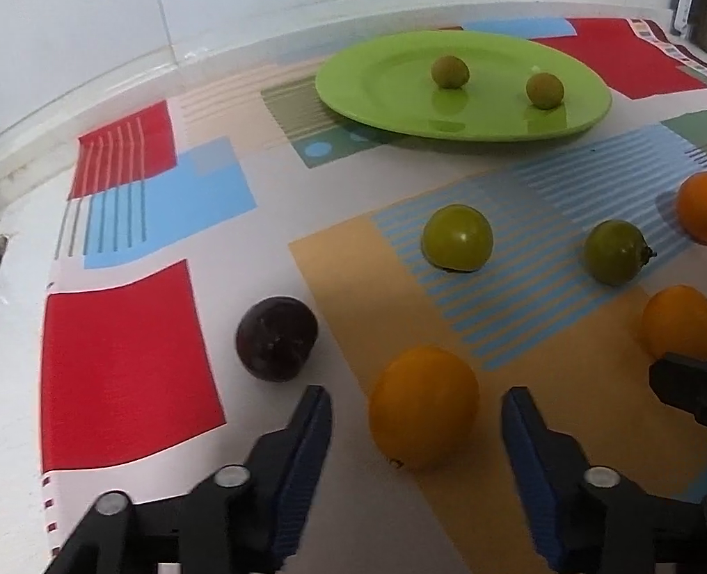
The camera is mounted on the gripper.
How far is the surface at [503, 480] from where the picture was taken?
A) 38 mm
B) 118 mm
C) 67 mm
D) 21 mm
B)
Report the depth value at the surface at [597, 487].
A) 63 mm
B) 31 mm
A)
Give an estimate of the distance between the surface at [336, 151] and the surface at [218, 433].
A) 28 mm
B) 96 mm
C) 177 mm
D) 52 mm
C)
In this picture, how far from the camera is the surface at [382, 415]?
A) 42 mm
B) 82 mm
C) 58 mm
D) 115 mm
D)
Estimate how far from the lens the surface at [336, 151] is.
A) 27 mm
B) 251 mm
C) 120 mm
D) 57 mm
B)
